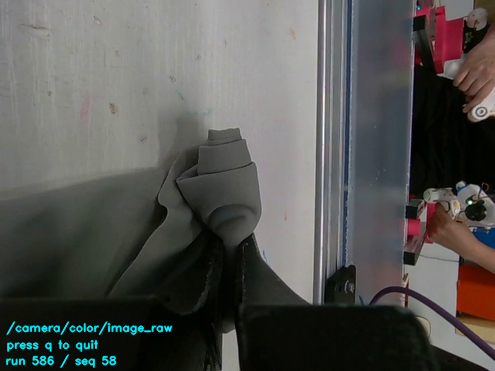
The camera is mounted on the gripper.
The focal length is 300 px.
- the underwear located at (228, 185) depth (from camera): 12.0cm
